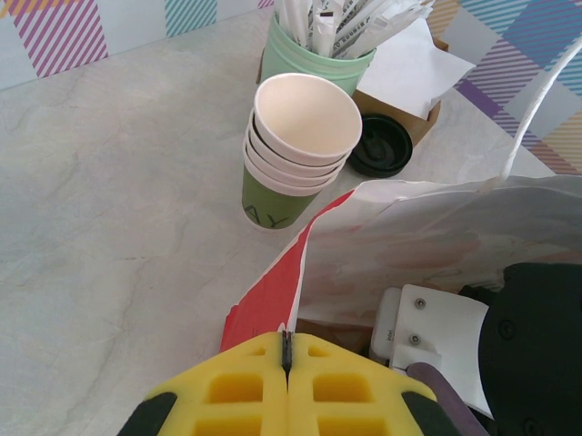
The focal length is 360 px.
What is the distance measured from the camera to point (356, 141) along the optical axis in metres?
0.277

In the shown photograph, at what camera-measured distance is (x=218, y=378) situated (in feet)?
0.232

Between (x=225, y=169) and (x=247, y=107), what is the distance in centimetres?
10.8

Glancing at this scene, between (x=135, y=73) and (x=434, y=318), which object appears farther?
(x=135, y=73)

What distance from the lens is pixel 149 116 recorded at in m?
0.432

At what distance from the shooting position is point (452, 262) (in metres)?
0.190

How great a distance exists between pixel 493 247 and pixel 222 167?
31.3 centimetres

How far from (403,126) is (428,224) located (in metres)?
0.342

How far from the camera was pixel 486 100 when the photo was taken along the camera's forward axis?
67.2cm

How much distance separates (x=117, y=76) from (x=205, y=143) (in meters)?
0.146

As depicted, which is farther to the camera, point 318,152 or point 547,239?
point 318,152

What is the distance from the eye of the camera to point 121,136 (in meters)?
0.409

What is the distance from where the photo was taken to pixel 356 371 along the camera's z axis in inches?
2.81

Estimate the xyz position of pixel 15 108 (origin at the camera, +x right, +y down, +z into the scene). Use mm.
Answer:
(-299, -123, 391)

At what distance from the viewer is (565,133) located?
612 millimetres

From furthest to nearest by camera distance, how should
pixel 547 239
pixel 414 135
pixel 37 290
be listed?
pixel 414 135
pixel 37 290
pixel 547 239

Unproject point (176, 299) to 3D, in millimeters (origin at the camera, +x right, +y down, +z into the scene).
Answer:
(-104, 76, 340)

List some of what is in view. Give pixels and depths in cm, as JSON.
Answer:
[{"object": "mint cup", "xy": [314, 64], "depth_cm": 32.2}, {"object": "spare lid", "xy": [379, 146], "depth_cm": 47.7}]
